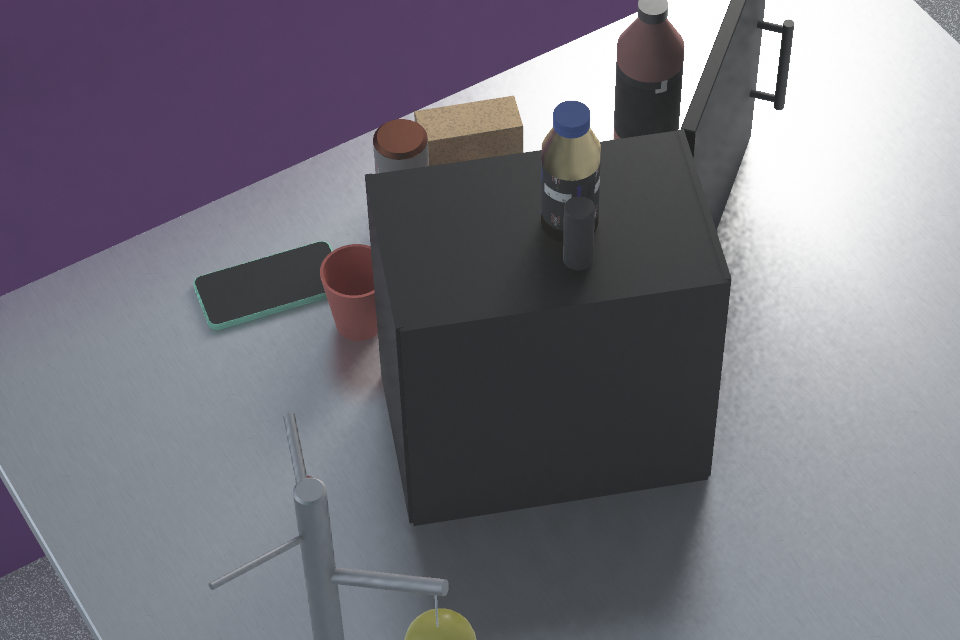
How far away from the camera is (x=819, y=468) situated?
215.3 centimetres

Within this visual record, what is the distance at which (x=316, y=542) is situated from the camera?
1.74 m

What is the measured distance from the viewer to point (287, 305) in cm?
227.6

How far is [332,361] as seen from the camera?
2.24 m

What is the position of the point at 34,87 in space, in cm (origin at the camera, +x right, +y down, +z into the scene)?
(-48.3, -25.2, 252.2)

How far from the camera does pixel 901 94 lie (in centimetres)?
245.1

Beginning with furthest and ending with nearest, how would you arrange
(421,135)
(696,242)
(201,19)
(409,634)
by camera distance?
(201,19)
(421,135)
(696,242)
(409,634)

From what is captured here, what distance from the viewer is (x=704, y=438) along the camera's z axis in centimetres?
209.5

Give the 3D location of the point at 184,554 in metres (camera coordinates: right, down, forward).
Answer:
(-0.268, 0.213, 2.106)

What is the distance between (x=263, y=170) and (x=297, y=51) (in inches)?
7.10

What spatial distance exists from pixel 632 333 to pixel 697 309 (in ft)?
0.19

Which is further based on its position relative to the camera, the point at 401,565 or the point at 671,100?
the point at 671,100

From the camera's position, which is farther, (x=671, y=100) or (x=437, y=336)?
(x=671, y=100)

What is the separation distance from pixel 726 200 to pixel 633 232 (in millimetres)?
410

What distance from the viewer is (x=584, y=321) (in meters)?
1.93

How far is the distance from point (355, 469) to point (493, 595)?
0.19 metres

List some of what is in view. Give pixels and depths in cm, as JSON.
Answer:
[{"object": "bottle", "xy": [648, 74], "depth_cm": 230.5}, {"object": "phone", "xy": [262, 286], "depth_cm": 229.1}]

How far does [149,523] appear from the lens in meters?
2.13
